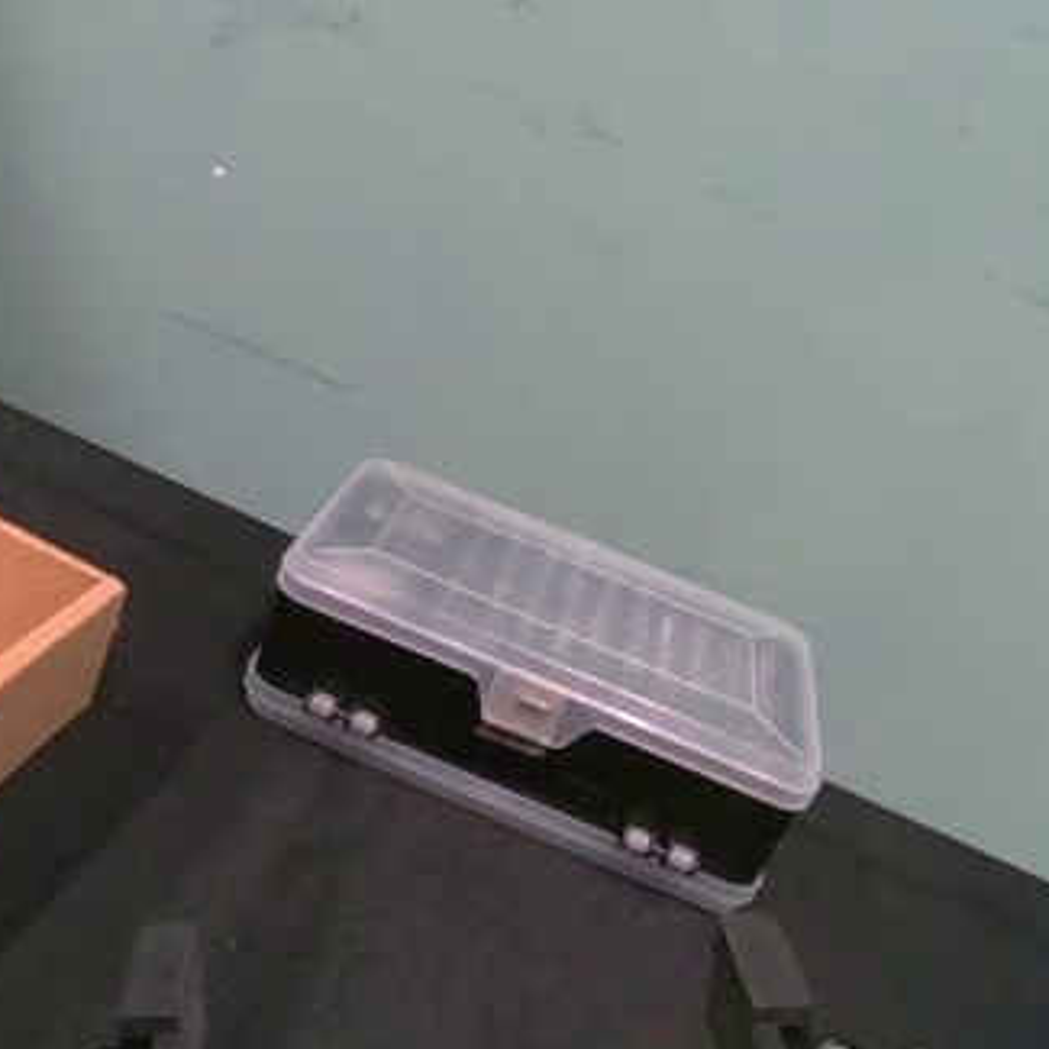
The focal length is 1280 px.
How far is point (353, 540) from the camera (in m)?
0.375
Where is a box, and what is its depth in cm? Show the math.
Location: (511, 666)
Opposite edges: (283, 568), (811, 794)
Size in pixels = sqrt((811 - 283)**2 + (794 - 568)**2) = 574 px
Real size ~ 15.2 cm
Depth = focal length * real size / size in pixels = 1280 * 15.2 / 574 = 33.9 cm
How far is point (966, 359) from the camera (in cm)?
60.5
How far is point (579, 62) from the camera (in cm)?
62.1
